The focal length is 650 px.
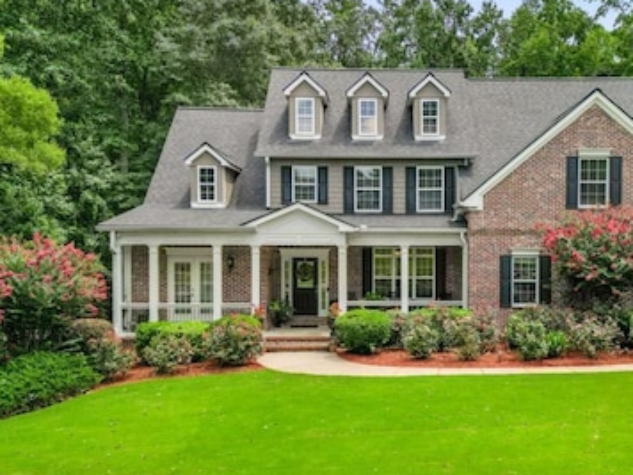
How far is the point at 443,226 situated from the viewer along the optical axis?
20.2m

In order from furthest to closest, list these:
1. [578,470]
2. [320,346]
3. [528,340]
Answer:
[320,346], [528,340], [578,470]

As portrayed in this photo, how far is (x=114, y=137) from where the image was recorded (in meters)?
30.1

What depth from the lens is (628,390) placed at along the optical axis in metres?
12.1

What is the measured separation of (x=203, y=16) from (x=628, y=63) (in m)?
25.9

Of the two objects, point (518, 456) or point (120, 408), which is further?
point (120, 408)

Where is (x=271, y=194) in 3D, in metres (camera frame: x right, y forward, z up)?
(-1.48, 22.56, 1.44)

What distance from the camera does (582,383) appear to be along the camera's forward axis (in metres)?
12.8

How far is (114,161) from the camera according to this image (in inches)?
1257

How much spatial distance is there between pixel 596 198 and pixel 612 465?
12.4 m

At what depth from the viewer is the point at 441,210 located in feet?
71.6

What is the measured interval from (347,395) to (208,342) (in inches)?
221

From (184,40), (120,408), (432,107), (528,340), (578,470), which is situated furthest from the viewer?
(184,40)

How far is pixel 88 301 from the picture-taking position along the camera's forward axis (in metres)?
18.0

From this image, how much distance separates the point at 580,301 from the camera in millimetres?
18133

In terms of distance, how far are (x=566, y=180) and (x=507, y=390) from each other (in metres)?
8.85

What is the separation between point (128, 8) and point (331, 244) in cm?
1760

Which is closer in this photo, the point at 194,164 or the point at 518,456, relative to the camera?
the point at 518,456

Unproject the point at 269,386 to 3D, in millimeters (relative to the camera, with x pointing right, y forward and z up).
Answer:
(-990, 14118, -3253)

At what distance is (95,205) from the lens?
27.4 meters

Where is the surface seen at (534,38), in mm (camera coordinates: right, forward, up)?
(13530, 39314, 12335)

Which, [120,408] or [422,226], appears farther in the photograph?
[422,226]

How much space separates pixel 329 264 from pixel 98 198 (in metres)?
10.6
